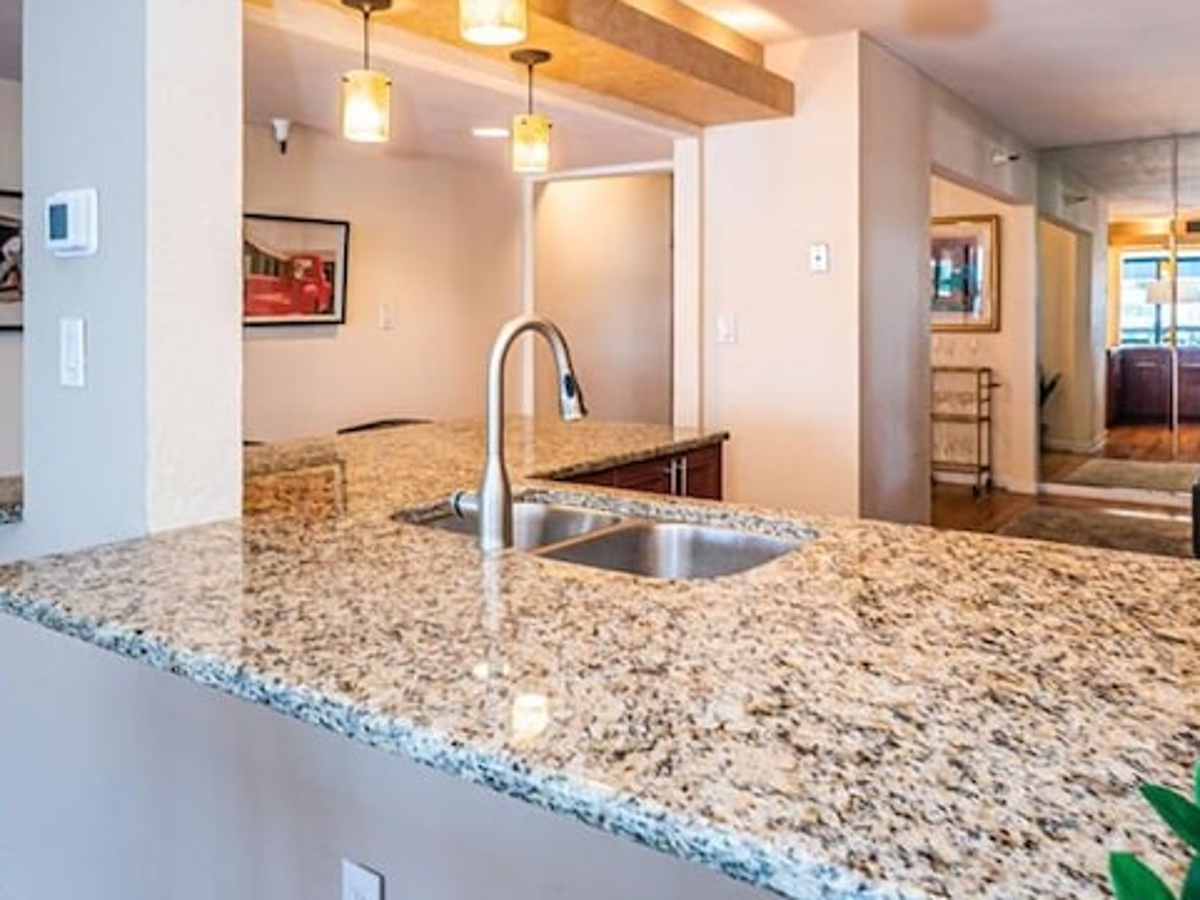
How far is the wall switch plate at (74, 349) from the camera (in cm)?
181.0
